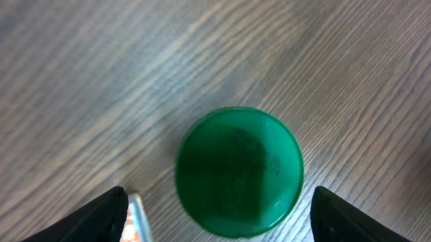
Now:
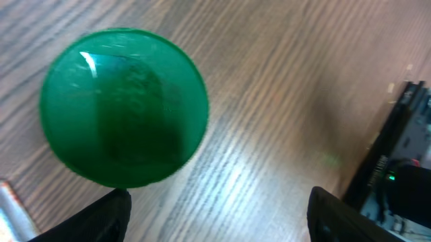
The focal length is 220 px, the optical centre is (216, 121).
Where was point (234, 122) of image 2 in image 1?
[325, 168]
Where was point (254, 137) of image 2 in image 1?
[347, 185]
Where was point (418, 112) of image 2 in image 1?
out of view
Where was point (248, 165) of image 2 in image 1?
hidden
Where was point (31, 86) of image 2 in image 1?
[165, 122]
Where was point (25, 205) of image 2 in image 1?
[148, 215]
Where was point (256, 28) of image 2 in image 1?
[356, 77]
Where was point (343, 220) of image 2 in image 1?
on the gripper
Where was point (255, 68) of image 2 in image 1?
[352, 115]
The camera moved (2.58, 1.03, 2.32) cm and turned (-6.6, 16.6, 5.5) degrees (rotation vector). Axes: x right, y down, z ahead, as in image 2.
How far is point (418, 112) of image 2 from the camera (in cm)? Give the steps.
Same point in image 1: out of view, so can't triangulate
Depth by eye ≈ 30.4 cm
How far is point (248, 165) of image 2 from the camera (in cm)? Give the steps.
Same point in image 1: hidden, so can't triangulate
Depth by eye ≈ 21.5 cm
